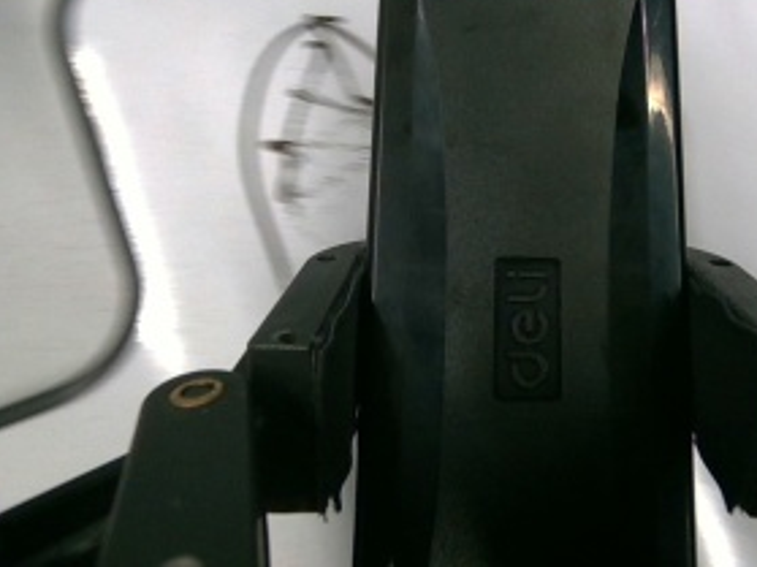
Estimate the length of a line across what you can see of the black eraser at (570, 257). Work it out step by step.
Real span ≈ 4.1 cm
Endpoints: (370, 257), (679, 257)
Span in the image = 679 − 370 = 309 px
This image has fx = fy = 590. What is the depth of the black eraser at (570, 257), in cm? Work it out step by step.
Distance from the camera = focal length × real span / span in the image = 590 × 4.1 / 309 = 7.8 cm
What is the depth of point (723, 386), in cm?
7.0
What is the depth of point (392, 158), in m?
0.08
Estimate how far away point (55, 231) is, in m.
0.12
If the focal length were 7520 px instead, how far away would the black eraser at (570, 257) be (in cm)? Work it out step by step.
Distance from the camera = focal length × real span / span in the image = 7520 × 4.1 / 309 = 99.8 cm
